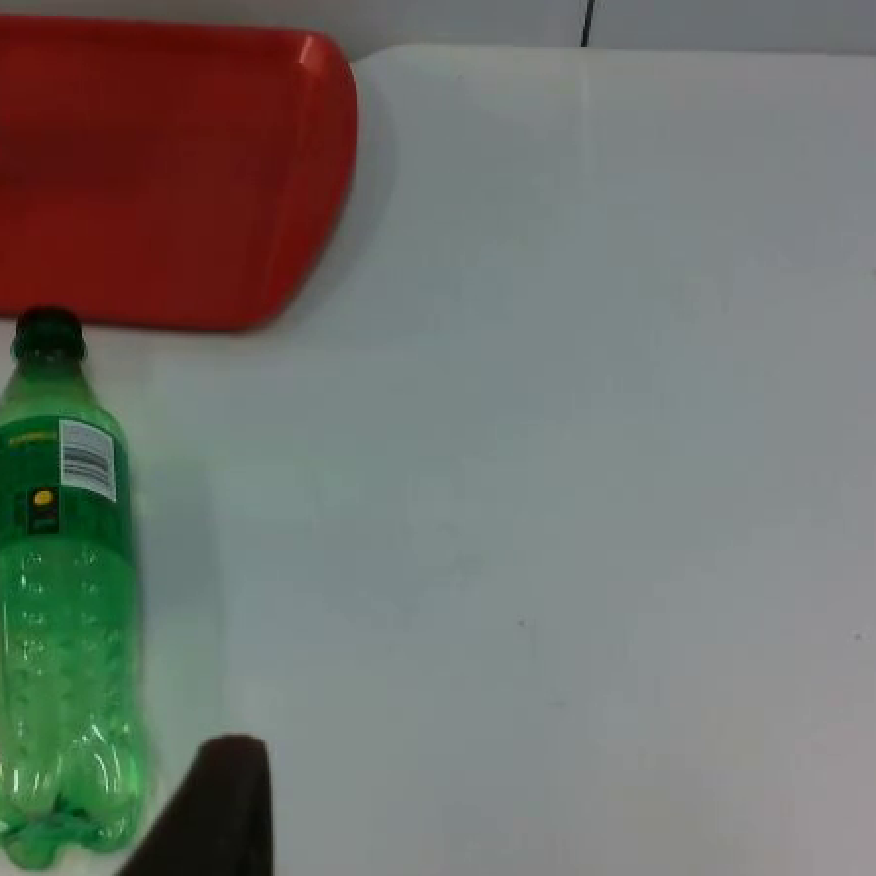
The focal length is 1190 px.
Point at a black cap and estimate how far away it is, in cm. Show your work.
Position in the image: (46, 328)
Endpoints: (17, 332), (81, 334)
Span in the image = √((81 − 17)² + (334 − 332)²) = 64 px
Real span ≈ 2.7 cm
Distance from the camera = focal length × real span / span in the image = 1190 × 2.7 / 64 = 50.2 cm
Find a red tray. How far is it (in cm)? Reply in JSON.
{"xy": [156, 179], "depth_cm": 64.9}
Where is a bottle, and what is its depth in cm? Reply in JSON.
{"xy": [52, 749], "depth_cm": 38.7}
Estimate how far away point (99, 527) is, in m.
0.43
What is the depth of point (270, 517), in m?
0.50
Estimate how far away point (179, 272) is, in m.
0.60
